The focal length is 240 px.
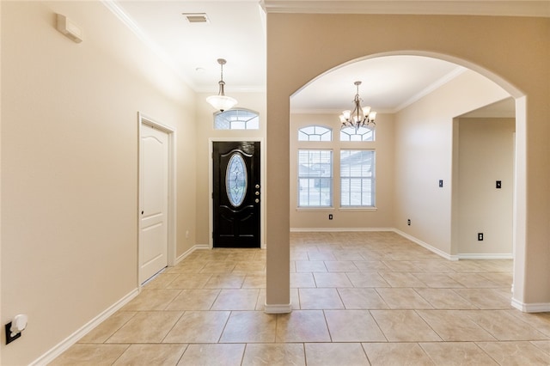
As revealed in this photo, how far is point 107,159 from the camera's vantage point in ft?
7.65

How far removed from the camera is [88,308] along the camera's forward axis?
210cm

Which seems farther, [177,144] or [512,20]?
[177,144]

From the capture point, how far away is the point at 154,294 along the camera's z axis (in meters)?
2.79

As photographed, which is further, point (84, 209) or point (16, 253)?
point (84, 209)

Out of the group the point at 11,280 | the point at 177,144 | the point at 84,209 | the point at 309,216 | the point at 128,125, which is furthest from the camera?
the point at 309,216

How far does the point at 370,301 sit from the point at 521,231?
1708 mm

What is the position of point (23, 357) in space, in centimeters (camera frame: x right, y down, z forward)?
(-169, 118, 159)

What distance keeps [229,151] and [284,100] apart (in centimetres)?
246

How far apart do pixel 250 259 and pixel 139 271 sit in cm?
170

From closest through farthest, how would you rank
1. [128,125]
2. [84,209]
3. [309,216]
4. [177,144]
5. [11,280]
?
[11,280]
[84,209]
[128,125]
[177,144]
[309,216]

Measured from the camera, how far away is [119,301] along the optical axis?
2488 mm

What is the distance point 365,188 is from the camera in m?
6.16

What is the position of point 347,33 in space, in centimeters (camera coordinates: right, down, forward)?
(72, -149, 235)

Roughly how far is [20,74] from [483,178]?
5.93 meters

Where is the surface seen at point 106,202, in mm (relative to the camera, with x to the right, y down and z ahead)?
(-1657, 191, 2326)

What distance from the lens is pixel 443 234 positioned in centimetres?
417

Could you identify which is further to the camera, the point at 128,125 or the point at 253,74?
the point at 253,74

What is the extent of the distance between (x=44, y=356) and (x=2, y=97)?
1.81 metres

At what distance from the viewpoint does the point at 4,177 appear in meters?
1.50

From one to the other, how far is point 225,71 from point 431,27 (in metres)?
2.81

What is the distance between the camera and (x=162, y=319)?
2.28 m

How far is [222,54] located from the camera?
3344 mm
